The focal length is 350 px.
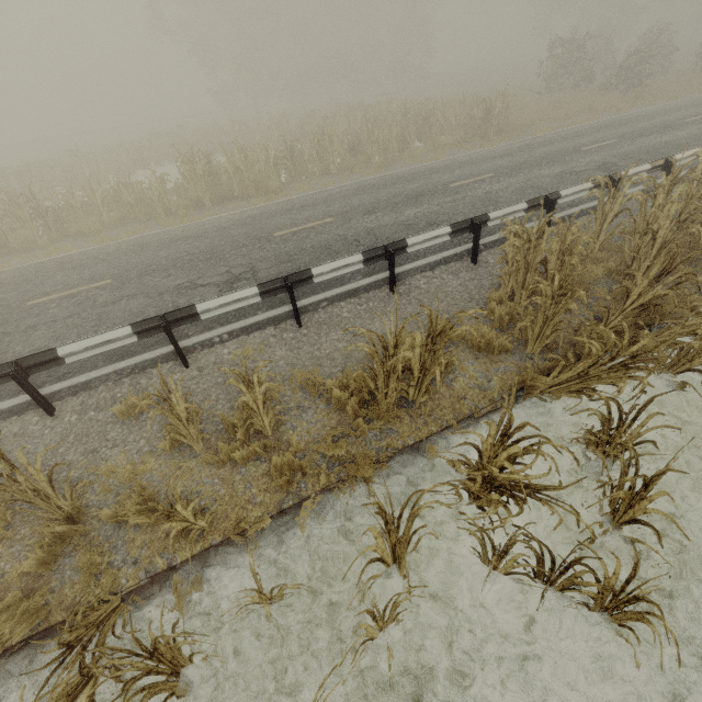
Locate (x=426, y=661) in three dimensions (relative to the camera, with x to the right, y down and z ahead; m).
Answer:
(0.71, 2.94, 3.32)

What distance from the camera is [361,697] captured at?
125 inches

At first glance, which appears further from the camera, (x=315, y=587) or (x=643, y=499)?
(x=315, y=587)

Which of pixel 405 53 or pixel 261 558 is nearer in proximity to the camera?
pixel 261 558

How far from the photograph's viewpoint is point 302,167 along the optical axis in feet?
52.3

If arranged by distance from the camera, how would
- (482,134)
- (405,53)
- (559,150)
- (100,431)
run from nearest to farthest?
(100,431) < (559,150) < (482,134) < (405,53)

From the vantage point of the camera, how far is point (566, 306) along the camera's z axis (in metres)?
4.47

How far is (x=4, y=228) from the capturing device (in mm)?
12094

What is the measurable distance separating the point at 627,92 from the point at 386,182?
933 inches

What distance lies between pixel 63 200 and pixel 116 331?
1174 centimetres

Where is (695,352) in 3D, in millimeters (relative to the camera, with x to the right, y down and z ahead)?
(4426, 21, 4504)

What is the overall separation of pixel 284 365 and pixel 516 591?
413 cm

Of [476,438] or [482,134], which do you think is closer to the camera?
[476,438]

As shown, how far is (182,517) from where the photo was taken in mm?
3279

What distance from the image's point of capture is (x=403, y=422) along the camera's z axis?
462 cm

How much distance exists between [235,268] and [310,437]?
206 inches

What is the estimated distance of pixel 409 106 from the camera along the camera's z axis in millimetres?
20672

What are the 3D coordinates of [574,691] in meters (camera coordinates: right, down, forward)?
(1.95, 2.97, 3.06)

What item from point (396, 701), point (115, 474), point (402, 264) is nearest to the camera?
point (396, 701)

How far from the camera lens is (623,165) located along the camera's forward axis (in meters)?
10.9

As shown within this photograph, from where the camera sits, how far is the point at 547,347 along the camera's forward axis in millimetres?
5367
